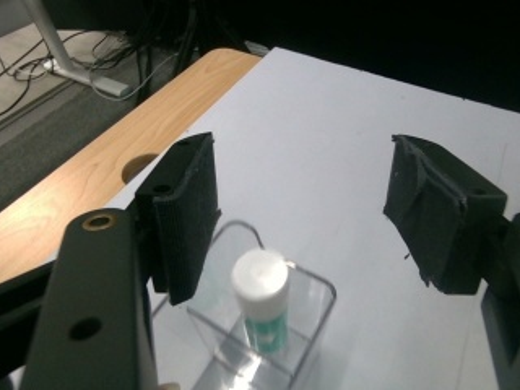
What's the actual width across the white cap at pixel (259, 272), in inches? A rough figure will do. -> 1 inch
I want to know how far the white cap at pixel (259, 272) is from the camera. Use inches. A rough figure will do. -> 6 inches
